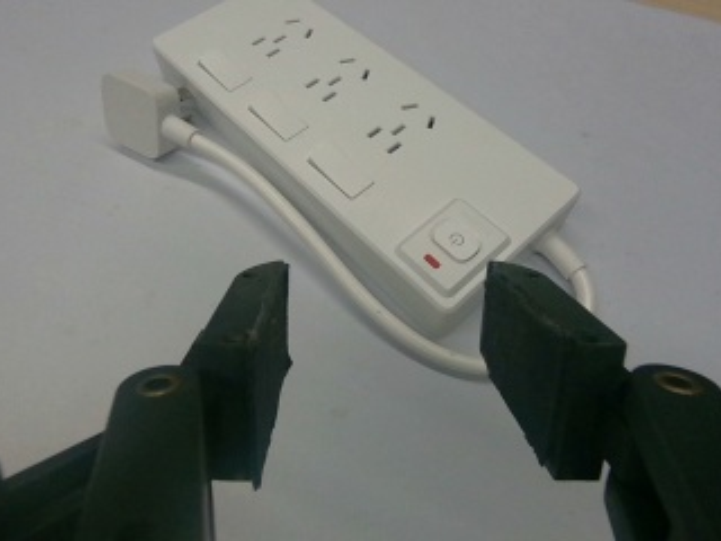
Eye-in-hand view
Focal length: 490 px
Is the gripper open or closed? It is open.
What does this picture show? A white power strip with its cord and plug lies on a pale surface, with two dark gripper jaws in front of it.
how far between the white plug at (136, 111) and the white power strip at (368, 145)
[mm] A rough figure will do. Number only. 111
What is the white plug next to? One end of the power strip.
